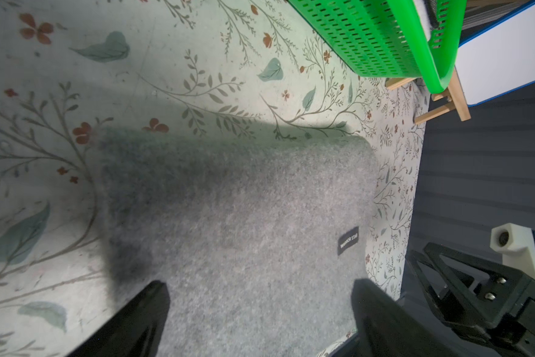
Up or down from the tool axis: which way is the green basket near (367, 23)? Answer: Up.
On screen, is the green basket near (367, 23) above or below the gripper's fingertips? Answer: Above.
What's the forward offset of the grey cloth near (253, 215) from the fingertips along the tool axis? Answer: Roughly 61 mm.
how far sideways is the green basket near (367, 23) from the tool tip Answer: 96 mm right.
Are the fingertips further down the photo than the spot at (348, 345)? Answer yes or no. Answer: No.
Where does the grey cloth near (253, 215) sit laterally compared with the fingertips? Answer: 4 mm left.
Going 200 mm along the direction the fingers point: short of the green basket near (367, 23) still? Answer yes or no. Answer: No.
